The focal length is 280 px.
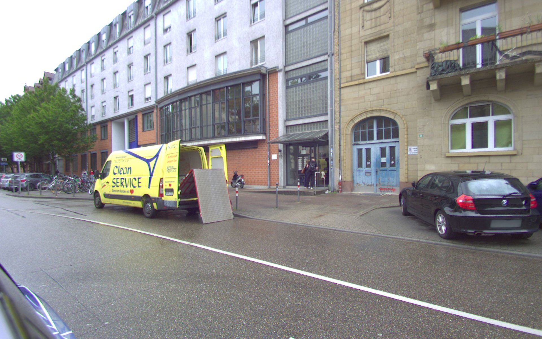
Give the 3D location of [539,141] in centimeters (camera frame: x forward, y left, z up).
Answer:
(955, -926, 90)

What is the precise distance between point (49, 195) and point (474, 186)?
73.7 ft

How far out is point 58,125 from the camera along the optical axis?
2882 centimetres

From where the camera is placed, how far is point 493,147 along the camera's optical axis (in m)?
10.5

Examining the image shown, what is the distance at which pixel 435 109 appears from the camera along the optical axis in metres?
11.5

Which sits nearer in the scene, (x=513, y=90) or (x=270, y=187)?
(x=513, y=90)

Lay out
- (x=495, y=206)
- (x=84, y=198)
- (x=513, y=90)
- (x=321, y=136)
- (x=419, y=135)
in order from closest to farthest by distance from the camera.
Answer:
(x=495, y=206) → (x=513, y=90) → (x=419, y=135) → (x=321, y=136) → (x=84, y=198)

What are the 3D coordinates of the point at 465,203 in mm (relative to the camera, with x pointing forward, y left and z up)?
(5603, -3943, -681)

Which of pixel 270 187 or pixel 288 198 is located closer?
pixel 288 198

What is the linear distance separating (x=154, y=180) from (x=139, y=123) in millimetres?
22328

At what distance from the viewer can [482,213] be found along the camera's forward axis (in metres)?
5.50

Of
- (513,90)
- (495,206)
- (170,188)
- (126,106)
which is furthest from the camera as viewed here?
(126,106)

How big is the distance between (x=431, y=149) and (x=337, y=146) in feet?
14.5

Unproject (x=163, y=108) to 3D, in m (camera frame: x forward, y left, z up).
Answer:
(24.76, 9.10, 5.15)

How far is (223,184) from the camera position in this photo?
9332 millimetres

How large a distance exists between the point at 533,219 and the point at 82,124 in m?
36.5

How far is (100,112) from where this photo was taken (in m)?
35.1

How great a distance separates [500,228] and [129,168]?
1080cm

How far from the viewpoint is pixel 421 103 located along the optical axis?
11838 mm

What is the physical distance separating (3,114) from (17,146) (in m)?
17.0

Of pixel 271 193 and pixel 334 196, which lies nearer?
pixel 334 196

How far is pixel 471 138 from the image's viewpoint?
36.0 ft

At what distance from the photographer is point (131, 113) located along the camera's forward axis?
1161 inches
